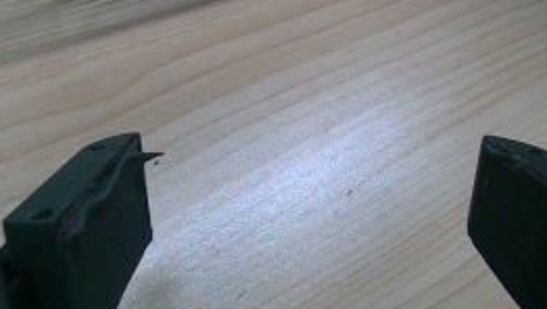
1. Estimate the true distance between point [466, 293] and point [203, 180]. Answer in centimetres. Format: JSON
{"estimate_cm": 9.5}
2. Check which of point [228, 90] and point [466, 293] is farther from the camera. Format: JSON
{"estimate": "point [228, 90]"}
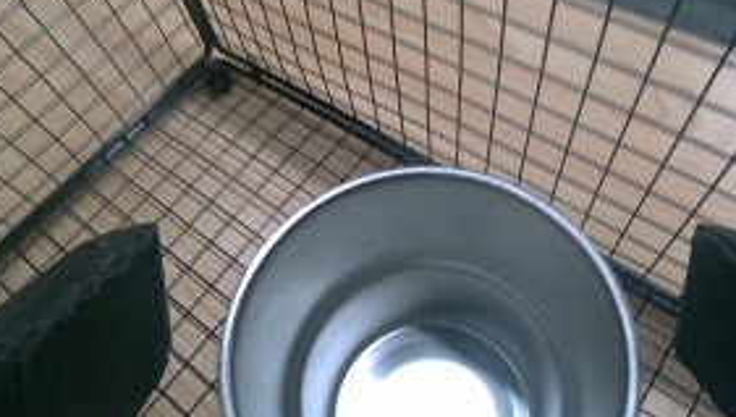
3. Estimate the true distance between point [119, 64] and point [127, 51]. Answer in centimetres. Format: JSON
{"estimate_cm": 1.0}
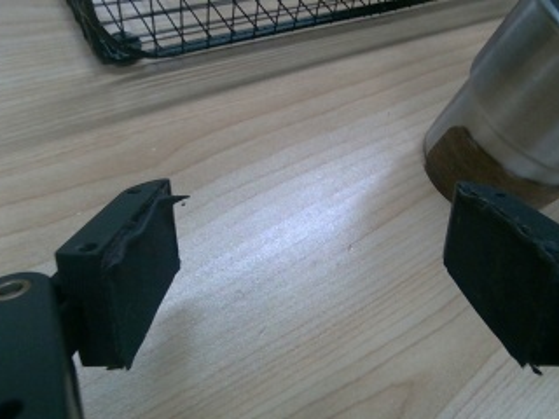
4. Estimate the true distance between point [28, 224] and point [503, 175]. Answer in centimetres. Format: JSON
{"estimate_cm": 18.9}
